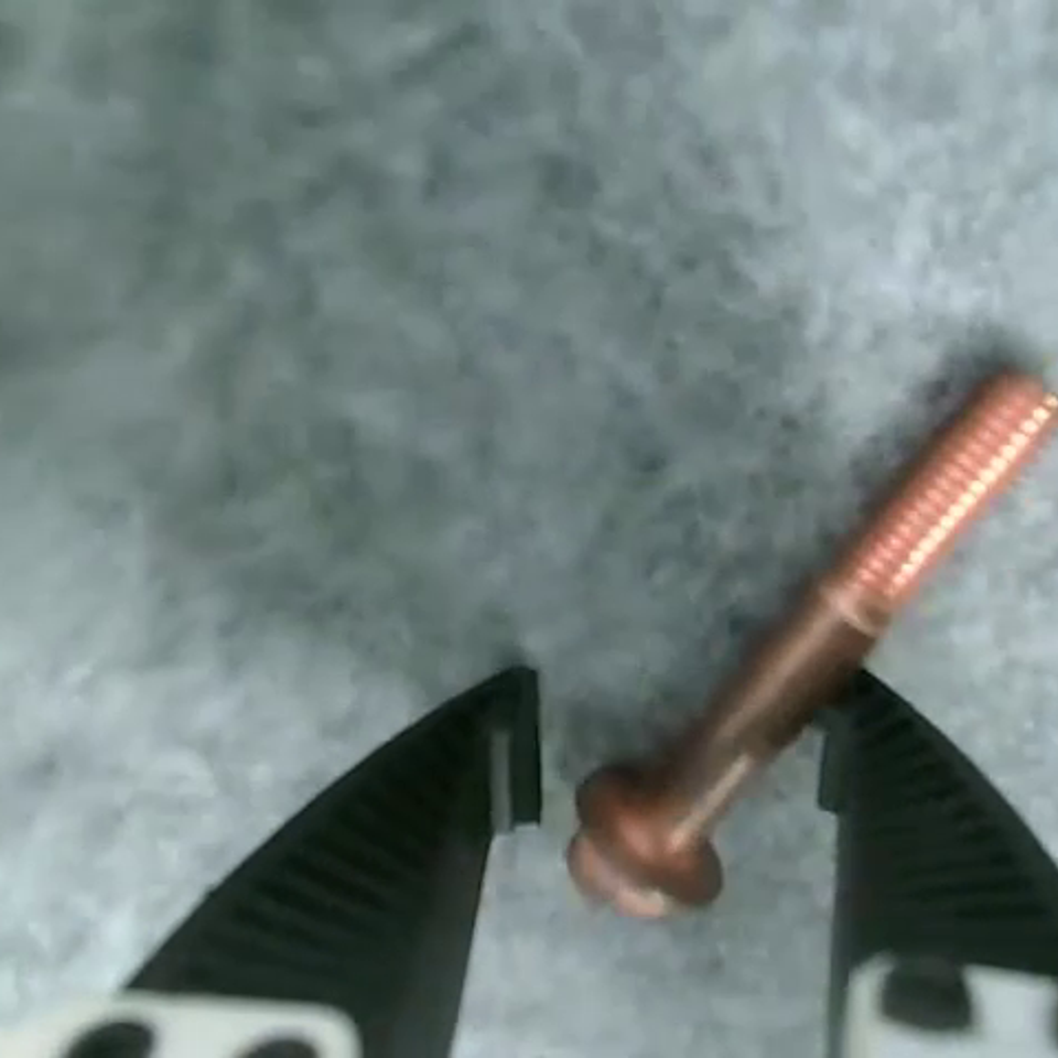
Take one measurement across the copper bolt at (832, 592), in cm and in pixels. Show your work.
Actual size ≈ 7.5 cm
Opposite edges: (606, 901), (985, 384)
Size in pixels = √((985 − 606)² + (901 − 384)²) = 641 px
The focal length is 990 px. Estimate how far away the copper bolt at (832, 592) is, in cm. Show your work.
Depth = focal length × actual size / size in pixels = 990 × 7.5 / 641 = 11.6 cm
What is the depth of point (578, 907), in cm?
13.8
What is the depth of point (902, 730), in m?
0.108
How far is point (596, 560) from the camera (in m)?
0.113
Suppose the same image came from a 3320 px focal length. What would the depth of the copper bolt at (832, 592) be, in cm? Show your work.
Depth = focal length × actual size / size in pixels = 3320 × 7.5 / 641 = 38.8 cm
